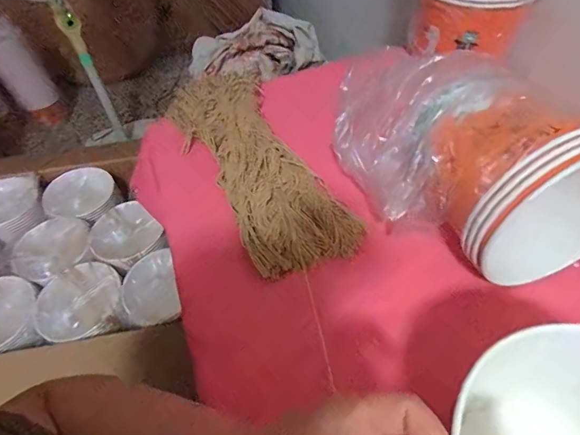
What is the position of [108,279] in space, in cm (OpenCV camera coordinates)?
(-37.7, 12.9, 81.6)

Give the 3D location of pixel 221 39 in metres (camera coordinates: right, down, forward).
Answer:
(-0.208, -0.538, 1.168)

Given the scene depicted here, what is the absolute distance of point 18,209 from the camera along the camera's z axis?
3.181 feet

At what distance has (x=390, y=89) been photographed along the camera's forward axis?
44.8cm

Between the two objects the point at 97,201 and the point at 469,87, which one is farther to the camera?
the point at 97,201

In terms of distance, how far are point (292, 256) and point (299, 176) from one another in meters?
0.10

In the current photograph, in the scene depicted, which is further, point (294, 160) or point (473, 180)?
point (294, 160)

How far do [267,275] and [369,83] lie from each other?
0.25 meters

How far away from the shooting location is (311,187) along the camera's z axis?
1.538ft

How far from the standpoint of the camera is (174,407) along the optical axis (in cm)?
36.6

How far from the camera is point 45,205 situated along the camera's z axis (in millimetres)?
946

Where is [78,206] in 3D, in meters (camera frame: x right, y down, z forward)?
(-0.537, -0.027, 0.988)

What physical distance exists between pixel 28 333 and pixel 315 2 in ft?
4.63

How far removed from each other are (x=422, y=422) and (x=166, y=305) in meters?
0.65

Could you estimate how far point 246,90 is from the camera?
58.9 centimetres

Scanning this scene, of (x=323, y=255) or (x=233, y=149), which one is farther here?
(x=233, y=149)

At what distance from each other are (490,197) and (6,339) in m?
0.86

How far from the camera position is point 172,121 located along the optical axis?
0.62 m

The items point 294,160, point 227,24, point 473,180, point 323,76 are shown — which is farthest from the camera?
point 227,24

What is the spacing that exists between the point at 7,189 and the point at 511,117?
3.728 feet

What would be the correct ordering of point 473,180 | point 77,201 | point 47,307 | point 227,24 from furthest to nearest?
point 227,24, point 77,201, point 47,307, point 473,180

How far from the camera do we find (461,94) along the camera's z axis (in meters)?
0.39

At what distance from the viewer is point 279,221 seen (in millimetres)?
431
